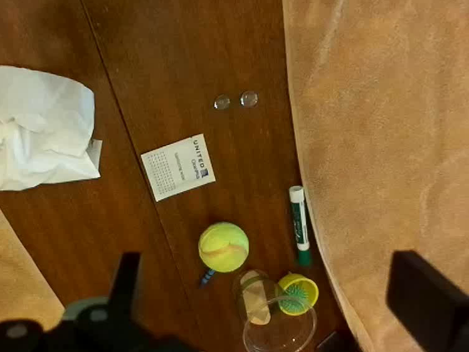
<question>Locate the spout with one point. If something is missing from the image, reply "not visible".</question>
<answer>not visible</answer>
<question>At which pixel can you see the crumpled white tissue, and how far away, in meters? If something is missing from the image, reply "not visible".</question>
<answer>x=12, y=126, 0.486 meters</answer>
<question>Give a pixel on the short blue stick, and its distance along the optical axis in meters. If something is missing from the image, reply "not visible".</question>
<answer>x=207, y=277, 0.634 meters</answer>
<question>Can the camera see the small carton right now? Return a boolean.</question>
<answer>false</answer>
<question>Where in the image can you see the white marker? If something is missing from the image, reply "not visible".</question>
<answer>x=298, y=219</answer>
